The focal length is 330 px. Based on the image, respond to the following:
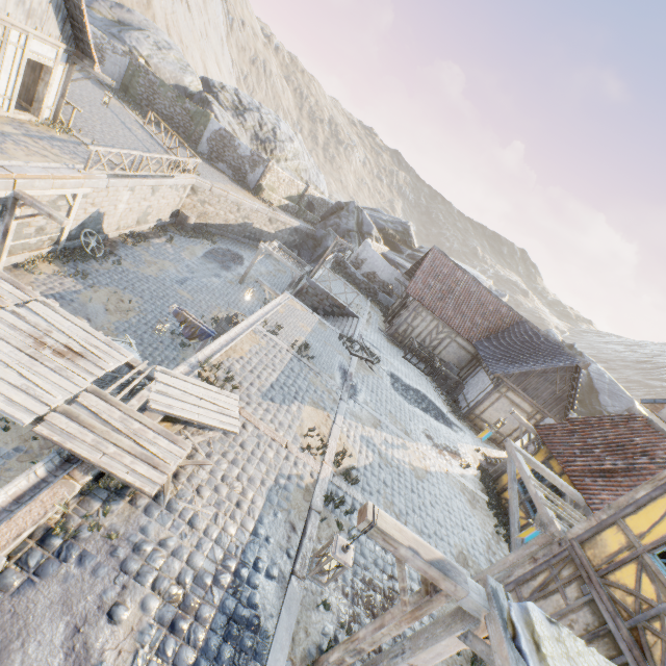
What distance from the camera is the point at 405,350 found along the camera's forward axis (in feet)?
66.8

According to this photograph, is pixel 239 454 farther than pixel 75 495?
Yes

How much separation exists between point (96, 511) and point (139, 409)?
200cm

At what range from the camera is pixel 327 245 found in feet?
109

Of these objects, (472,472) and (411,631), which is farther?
(472,472)

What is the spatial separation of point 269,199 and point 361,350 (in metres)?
20.8

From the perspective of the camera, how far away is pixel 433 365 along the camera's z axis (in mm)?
19594

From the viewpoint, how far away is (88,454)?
5.04m

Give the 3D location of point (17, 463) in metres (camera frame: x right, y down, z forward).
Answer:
(-7.04, 2.91, 7.42)

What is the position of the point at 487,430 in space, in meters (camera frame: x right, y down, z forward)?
(4.64, 2.92, 10.01)

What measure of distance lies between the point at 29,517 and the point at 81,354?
9.82 ft

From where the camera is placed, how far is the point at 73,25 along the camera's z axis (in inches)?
481

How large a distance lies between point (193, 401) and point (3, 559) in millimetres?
3754

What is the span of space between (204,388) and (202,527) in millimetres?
3058

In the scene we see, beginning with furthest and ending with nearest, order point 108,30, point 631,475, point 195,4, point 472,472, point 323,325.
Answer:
point 195,4, point 108,30, point 323,325, point 472,472, point 631,475

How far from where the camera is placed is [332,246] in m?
19.7

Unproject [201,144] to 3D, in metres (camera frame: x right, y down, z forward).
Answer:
(-11.22, -16.09, 28.38)

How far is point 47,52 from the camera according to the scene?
1228cm

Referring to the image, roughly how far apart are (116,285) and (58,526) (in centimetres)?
1213

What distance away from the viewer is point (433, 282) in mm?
21078

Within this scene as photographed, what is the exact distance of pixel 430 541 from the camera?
8781 mm

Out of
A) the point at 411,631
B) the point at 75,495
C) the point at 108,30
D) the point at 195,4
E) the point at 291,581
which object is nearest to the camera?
the point at 75,495
